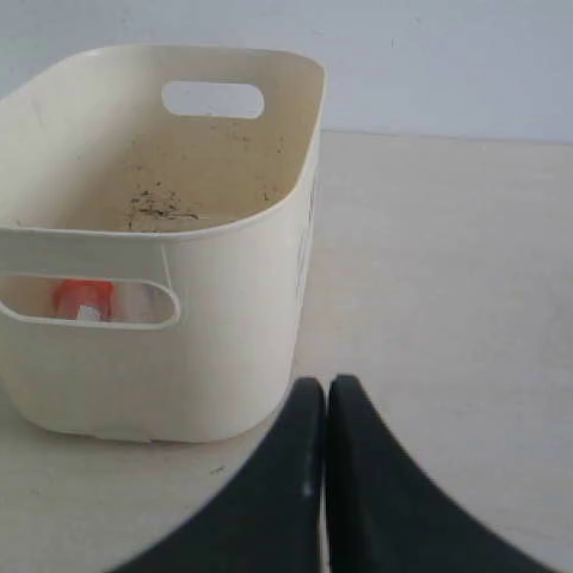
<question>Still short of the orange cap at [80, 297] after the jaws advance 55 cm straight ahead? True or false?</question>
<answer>false</answer>
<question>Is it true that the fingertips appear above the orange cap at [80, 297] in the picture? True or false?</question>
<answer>false</answer>
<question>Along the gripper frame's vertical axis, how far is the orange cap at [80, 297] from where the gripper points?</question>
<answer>down 8.8 cm</answer>
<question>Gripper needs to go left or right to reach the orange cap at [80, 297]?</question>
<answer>left</answer>
